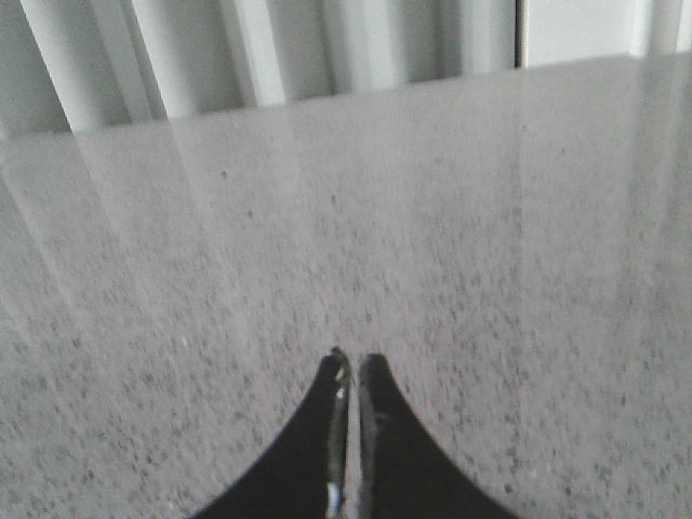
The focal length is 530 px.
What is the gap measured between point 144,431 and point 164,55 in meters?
0.529

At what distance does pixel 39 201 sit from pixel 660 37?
63.7cm

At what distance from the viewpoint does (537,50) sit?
1.951 ft

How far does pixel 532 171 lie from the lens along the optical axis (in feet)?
1.209

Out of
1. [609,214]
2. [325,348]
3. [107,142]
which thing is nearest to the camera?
[325,348]

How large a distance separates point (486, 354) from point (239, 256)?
0.166 m

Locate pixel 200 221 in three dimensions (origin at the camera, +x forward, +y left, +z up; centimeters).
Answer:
(37.8, 10.6, 1.9)

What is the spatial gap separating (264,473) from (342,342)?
171 millimetres

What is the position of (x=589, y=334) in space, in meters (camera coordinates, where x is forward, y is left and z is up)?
(0.222, -0.100, -0.036)

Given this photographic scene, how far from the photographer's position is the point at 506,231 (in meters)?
0.304

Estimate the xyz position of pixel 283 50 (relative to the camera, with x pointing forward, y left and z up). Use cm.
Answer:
(61.3, 7.6, 22.8)

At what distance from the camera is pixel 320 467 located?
0.072m

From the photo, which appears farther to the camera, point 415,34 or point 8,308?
point 415,34

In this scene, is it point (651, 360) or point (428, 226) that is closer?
point (651, 360)

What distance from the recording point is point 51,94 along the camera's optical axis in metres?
0.661

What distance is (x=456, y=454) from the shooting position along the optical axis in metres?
0.181

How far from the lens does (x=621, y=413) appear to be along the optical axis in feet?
0.609

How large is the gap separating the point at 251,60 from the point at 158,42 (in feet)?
0.352

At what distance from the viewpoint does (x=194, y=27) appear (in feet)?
2.042

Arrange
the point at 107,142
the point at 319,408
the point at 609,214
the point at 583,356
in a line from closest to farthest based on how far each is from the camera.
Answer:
the point at 319,408
the point at 583,356
the point at 609,214
the point at 107,142

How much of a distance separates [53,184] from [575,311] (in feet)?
1.537

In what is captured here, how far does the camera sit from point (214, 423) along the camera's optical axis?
0.210 m
